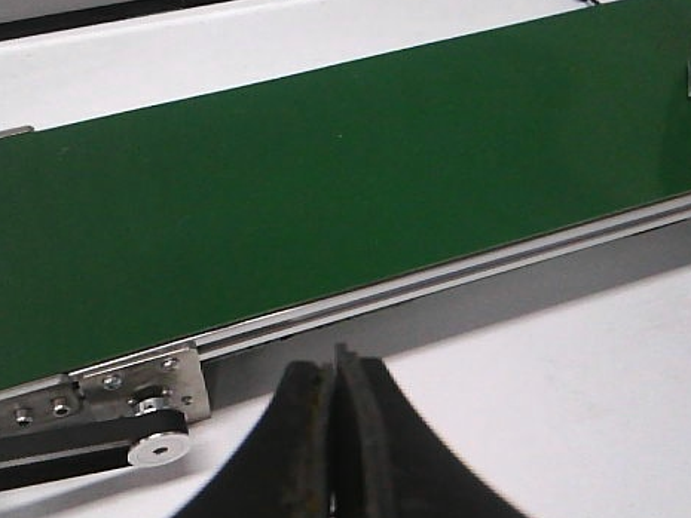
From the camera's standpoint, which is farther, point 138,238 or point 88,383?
point 138,238

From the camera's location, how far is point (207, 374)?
0.37 m

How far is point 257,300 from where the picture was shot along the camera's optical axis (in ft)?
1.05

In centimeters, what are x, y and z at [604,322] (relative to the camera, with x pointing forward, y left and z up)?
(39.5, -13.8, -3.4)

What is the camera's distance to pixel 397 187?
0.36m

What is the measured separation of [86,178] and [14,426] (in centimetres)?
12.6

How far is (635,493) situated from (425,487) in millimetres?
299

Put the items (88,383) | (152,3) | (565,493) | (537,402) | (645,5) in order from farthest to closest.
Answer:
1. (152,3)
2. (645,5)
3. (537,402)
4. (565,493)
5. (88,383)

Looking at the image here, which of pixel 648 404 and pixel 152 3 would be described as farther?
pixel 152 3

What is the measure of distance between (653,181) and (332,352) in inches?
7.18

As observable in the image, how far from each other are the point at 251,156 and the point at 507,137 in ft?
0.44

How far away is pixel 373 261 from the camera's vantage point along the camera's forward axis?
0.33 meters

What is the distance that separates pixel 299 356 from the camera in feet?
1.26

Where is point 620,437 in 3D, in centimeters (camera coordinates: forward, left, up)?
(35.6, -13.1, -8.5)

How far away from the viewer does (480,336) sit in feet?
1.28

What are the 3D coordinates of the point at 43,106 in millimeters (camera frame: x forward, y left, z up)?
(493, 205, 104)

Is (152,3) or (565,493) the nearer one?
(565,493)

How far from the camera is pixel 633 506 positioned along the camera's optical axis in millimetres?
336

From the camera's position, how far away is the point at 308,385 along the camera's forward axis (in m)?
0.11

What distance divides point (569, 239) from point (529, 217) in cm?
2.2

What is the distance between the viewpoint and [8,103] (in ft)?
1.62

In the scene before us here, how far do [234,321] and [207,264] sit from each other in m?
0.03

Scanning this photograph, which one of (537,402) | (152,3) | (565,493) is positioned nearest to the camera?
(565,493)
